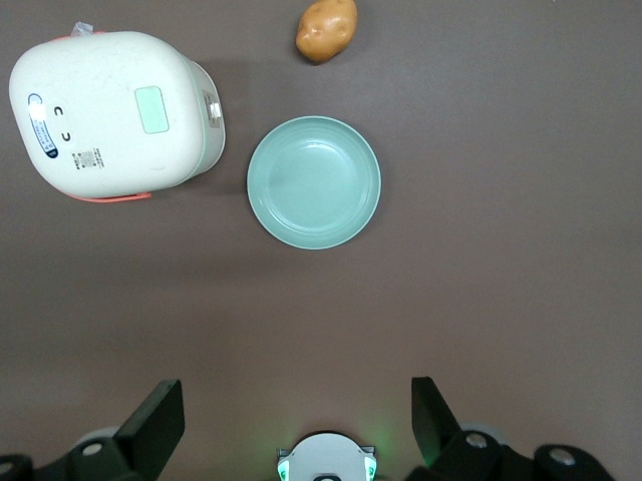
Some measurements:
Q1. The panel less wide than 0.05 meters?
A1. Yes

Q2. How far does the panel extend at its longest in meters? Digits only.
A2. 0.04

